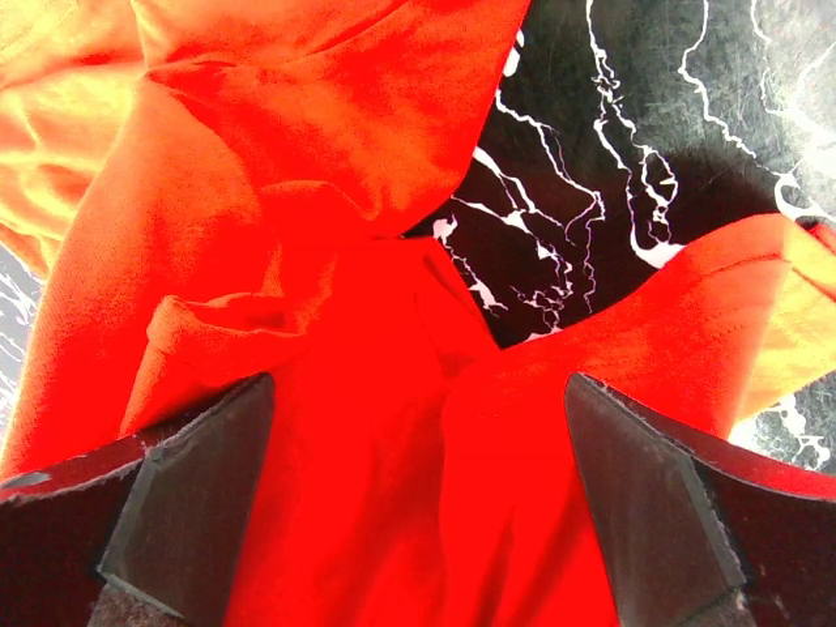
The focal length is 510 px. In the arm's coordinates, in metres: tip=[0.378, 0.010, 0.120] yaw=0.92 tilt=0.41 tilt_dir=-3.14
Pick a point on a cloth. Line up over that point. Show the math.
Cloth: at (291, 133)
Going straight down, the gripper lands at: (478, 240)
Error right in the image ≈ -0.071 m
Error up in the image ≈ 0.053 m
Image right, in the arm's axes = (cos(yaw), sin(yaw)) = (cos(0.92), sin(0.92)) = (0.606, 0.796)
Image up, in the arm's axes = (-sin(yaw), cos(yaw)) = (-0.796, 0.606)
Move = error right × image right + error up × image up = -0.071 × (0.606, 0.796) + 0.053 × (-0.796, 0.606) = (-0.085, -0.024) m
Target = tip + move = (0.378, 0.010) + (-0.085, -0.024) = (0.293, -0.014) m
Length of the move = √((-0.085)² + (-0.024)²) = 0.088 m
Lined up to begin with (within 0.02 m)? 0.088 ≥ 0.02, so no
